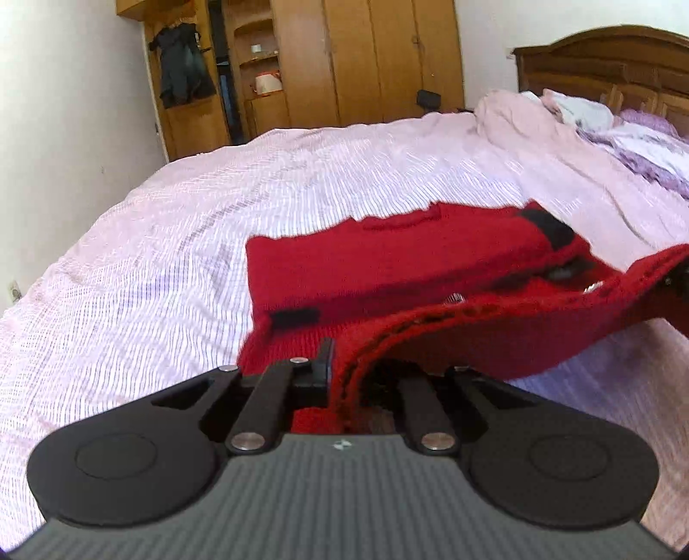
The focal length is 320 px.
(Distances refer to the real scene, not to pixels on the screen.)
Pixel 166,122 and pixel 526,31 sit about 11.5 feet from each other.
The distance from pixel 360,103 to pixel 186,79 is 5.6 feet.
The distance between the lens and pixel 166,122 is 9.6 feet.
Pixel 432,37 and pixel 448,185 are 8.8 feet apart.
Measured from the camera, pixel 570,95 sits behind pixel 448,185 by 2.1 feet.
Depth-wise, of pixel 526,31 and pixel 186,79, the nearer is pixel 526,31.
